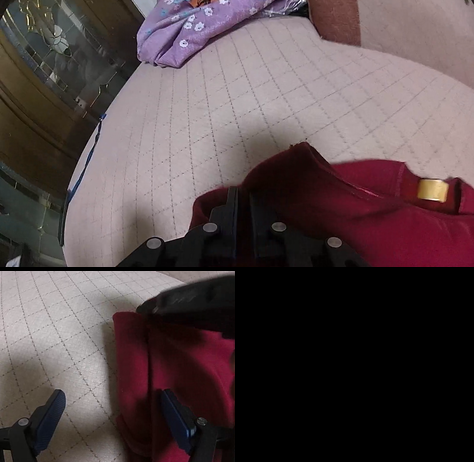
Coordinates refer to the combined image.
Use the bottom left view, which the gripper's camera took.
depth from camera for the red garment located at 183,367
around 13.9 centimeters
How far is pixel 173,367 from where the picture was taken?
around 13.8 centimeters
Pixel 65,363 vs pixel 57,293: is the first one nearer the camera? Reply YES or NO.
YES
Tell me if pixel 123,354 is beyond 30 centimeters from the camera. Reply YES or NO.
NO
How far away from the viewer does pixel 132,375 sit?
around 12.9 centimeters
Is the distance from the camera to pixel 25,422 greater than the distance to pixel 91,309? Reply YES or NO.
NO
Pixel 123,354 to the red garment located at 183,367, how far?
around 6.1 centimeters
